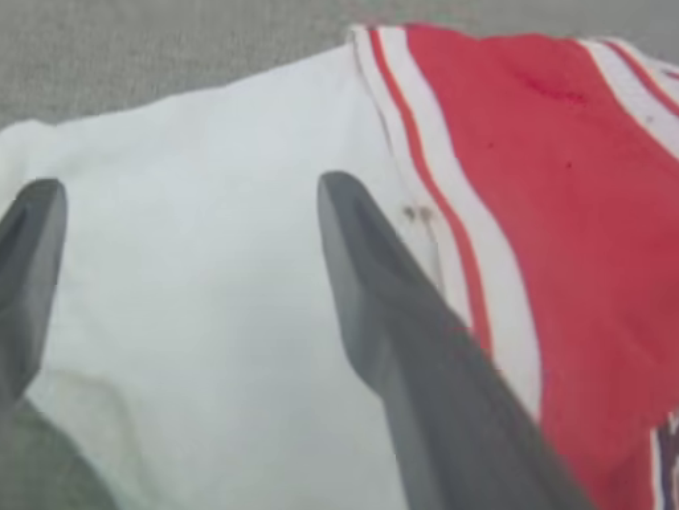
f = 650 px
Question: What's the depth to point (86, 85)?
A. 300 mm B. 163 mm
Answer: B

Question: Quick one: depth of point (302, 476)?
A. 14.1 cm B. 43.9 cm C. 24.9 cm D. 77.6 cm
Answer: A

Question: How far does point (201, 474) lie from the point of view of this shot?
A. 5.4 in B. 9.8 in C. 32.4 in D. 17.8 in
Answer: A

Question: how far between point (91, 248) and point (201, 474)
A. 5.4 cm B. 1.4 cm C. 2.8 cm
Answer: A

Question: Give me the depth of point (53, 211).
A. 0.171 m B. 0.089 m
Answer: B

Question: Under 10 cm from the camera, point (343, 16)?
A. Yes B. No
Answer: B

